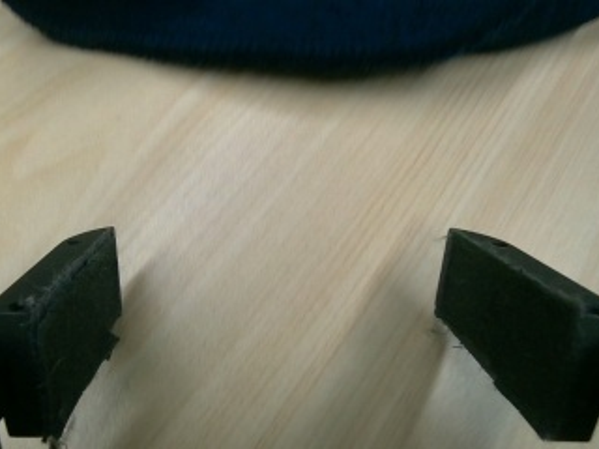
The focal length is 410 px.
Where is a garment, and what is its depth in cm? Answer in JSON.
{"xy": [315, 32], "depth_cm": 13.3}
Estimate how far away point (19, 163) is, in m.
0.122
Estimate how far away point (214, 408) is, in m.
0.097
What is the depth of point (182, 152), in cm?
12.4
